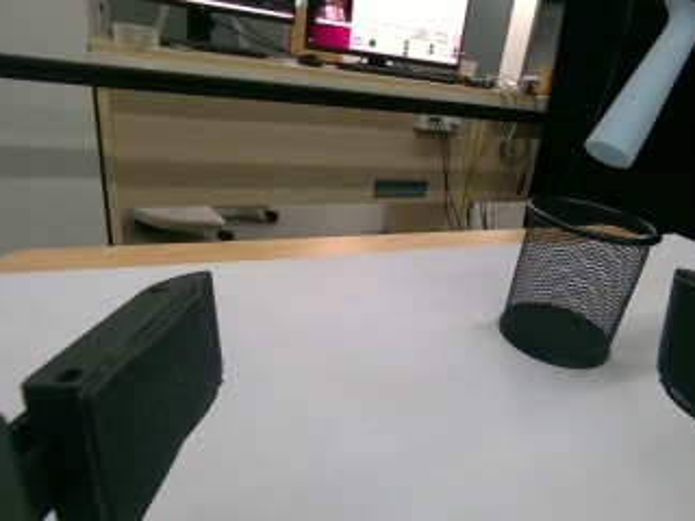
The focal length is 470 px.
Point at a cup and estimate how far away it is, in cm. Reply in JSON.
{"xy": [587, 244], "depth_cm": 29.1}
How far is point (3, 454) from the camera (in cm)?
5.0
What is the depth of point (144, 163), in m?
1.284
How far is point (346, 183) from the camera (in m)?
1.572
